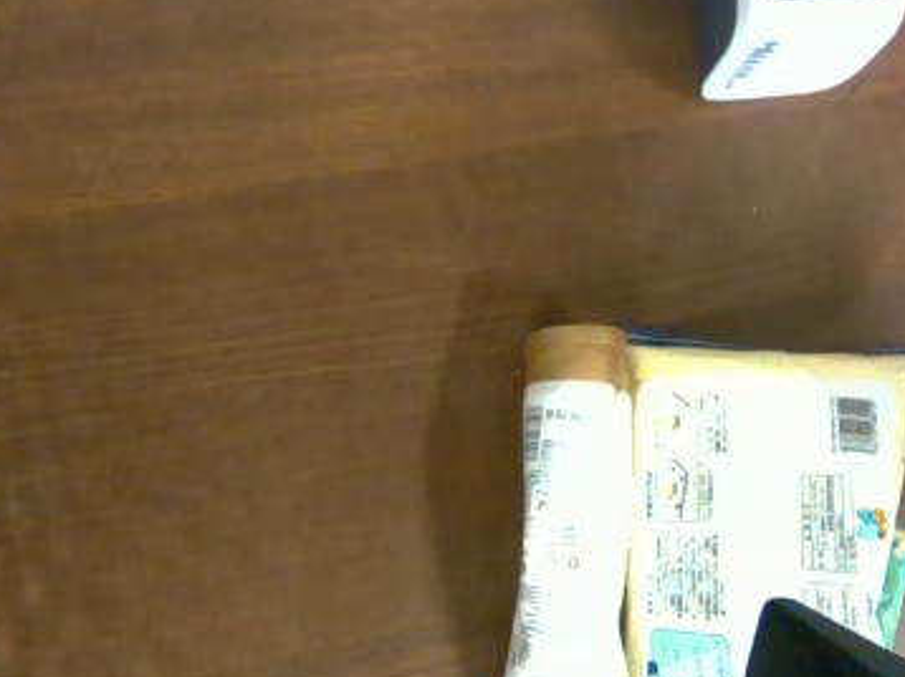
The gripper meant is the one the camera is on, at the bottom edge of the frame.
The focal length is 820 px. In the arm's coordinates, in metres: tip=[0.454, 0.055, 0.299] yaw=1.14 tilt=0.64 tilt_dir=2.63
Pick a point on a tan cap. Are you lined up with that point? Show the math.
Tan cap: pixel (582, 349)
Where the gripper would land if lowered vertically: (308, 541)
Gap right in the picture ≈ 0.121 m
Gap up in the picture ≈ 0.088 m
Picture right, in the arm's axes = (cos(yaw), sin(yaw)) = (cos(1.14), sin(1.14)) = (0.418, 0.909)
Picture up, in the arm's axes = (-sin(yaw), cos(yaw)) = (-0.909, 0.418)
Move = gap right · picture right + gap up · picture up = 0.121 · (0.418, 0.909) + 0.088 · (-0.909, 0.418) = (-0.029, 0.147) m
Target = tip + move = (0.454, 0.055) + (-0.029, 0.147) = (0.425, 0.202) m
Length of the move = √((-0.029)² + 0.147²) = 0.150 m
Lined up (within 0.02 m)? 0.150 ≥ 0.02, so no
